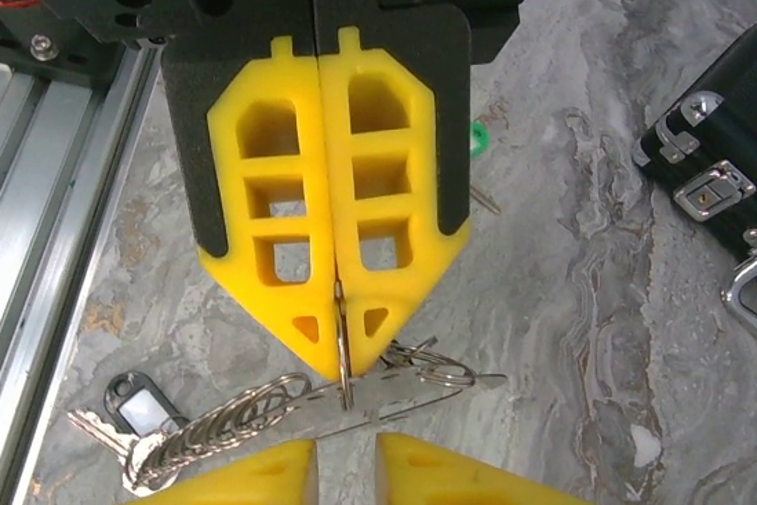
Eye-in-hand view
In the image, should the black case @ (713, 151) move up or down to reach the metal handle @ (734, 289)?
down
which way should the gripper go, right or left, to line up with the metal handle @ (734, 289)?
right
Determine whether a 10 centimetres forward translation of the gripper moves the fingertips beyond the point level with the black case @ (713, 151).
no
